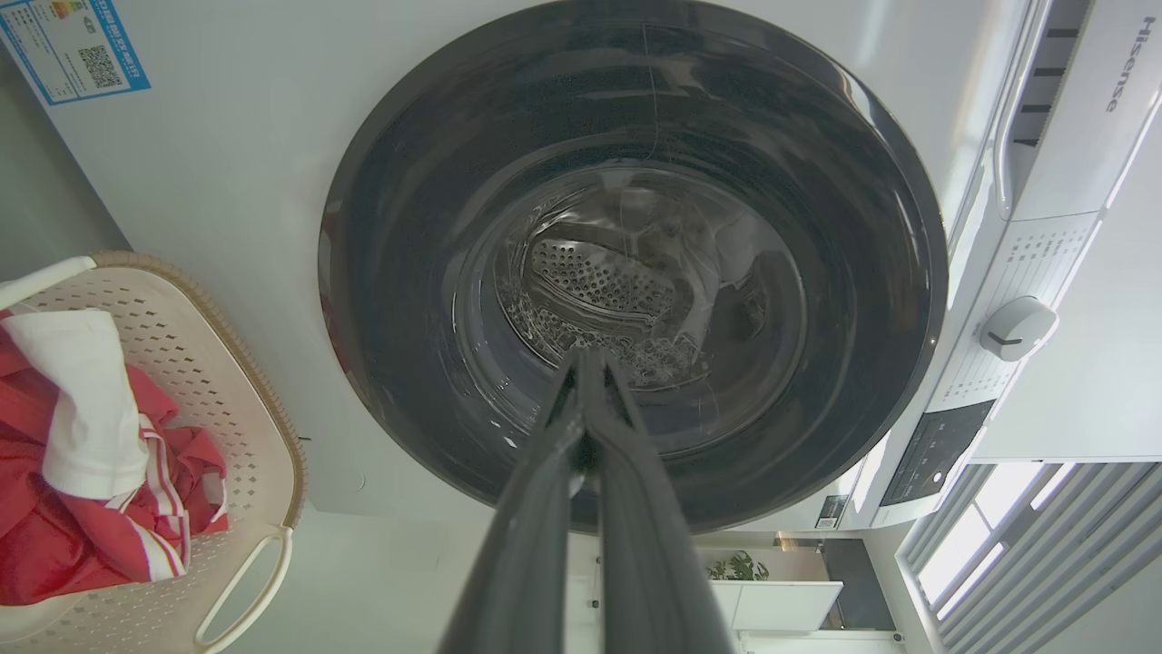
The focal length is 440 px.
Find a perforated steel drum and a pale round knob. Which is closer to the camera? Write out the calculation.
Perforated steel drum: at (599, 281), depth ~ 40.5 cm
Pale round knob: at (1017, 328), depth ~ 35.2 cm
Comparison: 35.2 < 40.5
Closer: pale round knob
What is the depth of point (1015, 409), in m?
0.46
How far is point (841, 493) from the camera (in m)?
0.49
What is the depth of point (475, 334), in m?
0.41
